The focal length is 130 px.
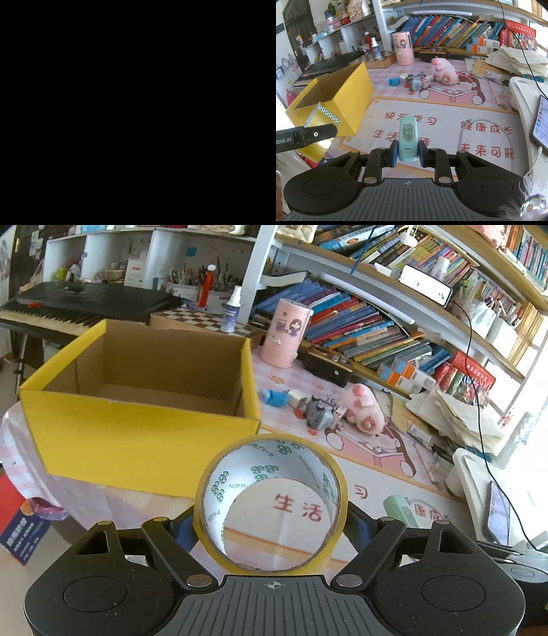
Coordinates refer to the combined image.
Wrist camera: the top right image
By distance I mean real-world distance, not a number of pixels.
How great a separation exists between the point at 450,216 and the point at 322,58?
1.574m

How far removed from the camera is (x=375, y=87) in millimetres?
466

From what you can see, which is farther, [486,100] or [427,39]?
[427,39]

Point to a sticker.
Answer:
(408, 132)

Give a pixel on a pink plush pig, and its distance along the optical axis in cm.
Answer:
[443, 71], 37.1 cm

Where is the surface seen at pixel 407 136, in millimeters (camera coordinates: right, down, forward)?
(0, 23, 125)

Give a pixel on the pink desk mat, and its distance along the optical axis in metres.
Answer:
(446, 109), 0.321 metres

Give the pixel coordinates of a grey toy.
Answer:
(415, 83)

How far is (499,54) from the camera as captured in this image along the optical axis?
0.420m

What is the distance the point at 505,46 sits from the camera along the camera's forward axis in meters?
0.445

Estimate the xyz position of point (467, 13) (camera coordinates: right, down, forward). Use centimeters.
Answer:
(29.4, -48.5, 41.9)

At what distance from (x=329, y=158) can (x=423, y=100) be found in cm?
30.1

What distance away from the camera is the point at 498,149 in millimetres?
208

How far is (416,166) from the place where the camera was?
22.2 cm

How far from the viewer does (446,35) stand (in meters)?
0.567

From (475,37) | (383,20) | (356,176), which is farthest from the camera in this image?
(383,20)

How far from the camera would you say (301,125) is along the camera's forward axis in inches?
11.30

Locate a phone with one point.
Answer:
[541,122]

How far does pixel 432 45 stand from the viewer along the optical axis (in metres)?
0.642

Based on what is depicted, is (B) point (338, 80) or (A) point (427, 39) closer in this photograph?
(B) point (338, 80)

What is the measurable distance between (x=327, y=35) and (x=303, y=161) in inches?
44.68

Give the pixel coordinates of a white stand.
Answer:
[520,95]

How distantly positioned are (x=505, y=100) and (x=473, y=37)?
1.212 feet
